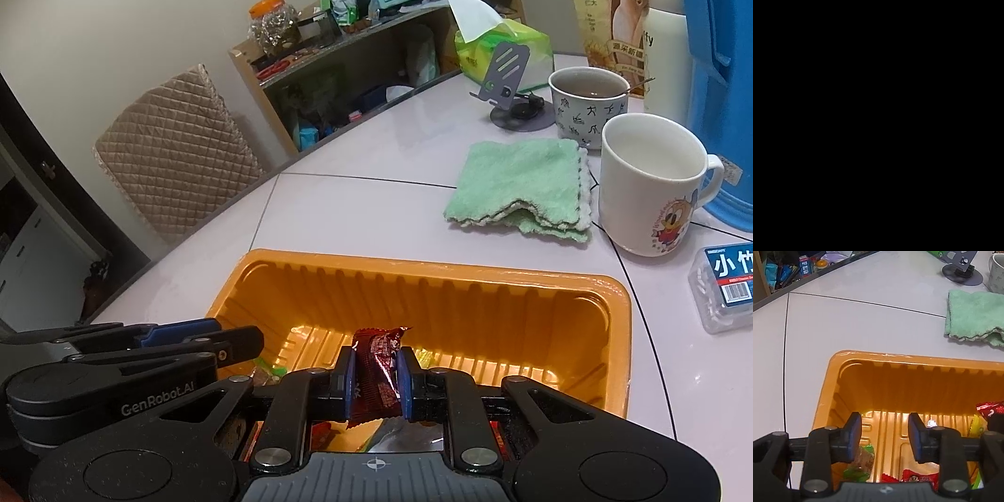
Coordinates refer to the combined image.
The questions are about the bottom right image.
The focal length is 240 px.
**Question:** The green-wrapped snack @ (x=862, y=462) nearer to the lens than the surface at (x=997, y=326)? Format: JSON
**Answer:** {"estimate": true}

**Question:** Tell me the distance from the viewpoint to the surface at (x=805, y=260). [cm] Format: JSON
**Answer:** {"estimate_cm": 89.1}

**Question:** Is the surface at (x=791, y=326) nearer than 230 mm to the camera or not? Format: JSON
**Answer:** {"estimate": false}

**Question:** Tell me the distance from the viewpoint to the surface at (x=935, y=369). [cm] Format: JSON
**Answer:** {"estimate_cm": 21.7}

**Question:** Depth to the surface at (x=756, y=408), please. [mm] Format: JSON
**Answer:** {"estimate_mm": 261}

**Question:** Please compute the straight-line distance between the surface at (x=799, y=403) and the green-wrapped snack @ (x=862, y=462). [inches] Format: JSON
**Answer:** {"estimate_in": 4.3}

